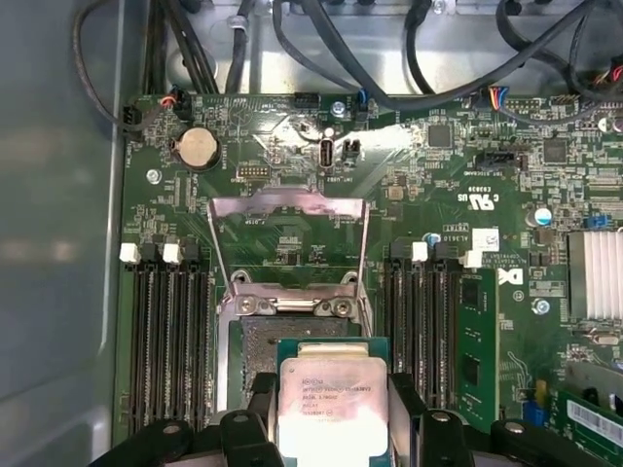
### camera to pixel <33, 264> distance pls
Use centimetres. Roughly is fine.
14 centimetres.

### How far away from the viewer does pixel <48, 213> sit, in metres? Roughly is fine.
0.15 metres.

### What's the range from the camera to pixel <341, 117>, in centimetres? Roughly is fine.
20 centimetres.

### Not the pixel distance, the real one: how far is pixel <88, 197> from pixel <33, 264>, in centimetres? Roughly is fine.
4 centimetres.

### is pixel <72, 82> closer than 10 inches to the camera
Yes.

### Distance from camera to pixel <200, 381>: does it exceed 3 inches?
Yes.

